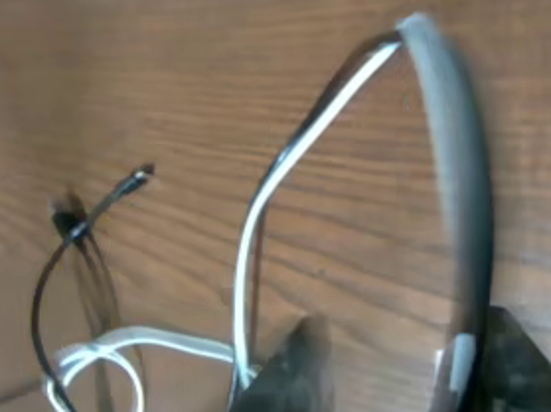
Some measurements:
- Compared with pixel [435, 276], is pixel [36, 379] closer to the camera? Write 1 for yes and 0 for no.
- 0
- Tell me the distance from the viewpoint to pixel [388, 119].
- 29.3 cm.
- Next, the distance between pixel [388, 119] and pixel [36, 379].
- 35.3 cm.
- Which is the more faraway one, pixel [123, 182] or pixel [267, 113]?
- Pixel [123, 182].
